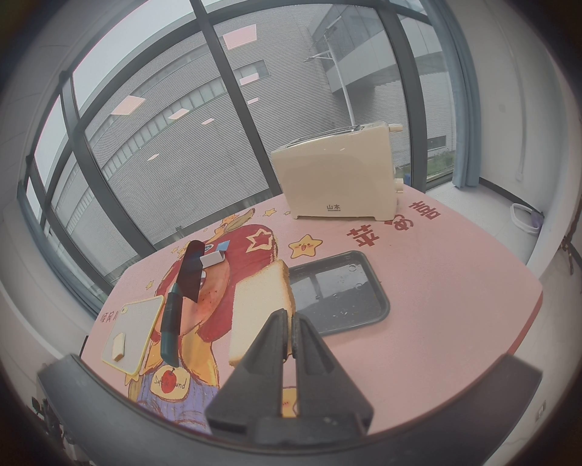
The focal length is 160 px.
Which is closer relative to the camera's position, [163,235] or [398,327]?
[398,327]

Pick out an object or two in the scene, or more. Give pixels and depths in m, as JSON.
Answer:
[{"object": "dark tray", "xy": [376, 316], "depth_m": 0.151}, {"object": "bread slice", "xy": [261, 316], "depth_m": 0.099}]

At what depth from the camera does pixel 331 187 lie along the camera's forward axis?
0.910ft

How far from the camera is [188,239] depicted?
1.756 feet

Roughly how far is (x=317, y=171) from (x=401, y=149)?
1.58 metres

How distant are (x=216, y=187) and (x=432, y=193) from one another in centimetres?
221.9

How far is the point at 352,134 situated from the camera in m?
0.21

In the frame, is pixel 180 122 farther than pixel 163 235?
No

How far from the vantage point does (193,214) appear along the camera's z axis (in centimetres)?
129.6

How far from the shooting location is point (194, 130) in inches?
36.97

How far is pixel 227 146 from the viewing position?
1.05 metres

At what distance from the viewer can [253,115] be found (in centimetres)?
92.1

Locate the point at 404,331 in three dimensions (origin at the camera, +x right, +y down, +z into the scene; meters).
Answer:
(0.123, 0.105, 0.130)

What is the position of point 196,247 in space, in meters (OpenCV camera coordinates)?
(-0.221, 0.032, 0.339)

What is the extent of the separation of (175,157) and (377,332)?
59.48 inches

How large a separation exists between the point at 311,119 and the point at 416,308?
49.92 inches

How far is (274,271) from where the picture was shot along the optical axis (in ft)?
0.42

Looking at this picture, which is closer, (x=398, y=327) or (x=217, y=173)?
(x=398, y=327)
